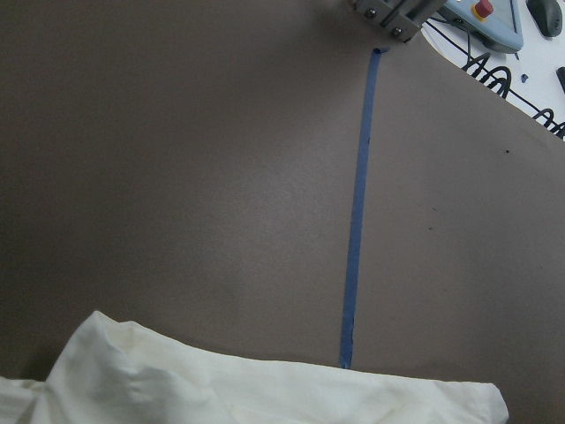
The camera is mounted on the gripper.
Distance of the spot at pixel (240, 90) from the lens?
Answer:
29.1 centimeters
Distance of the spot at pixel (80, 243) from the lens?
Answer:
20.7 centimeters
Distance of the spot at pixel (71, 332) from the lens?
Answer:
19.2 centimeters
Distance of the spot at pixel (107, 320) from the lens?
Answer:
19.5 centimeters
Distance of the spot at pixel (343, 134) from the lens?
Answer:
32.8 centimeters
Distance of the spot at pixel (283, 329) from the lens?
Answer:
24.6 centimeters
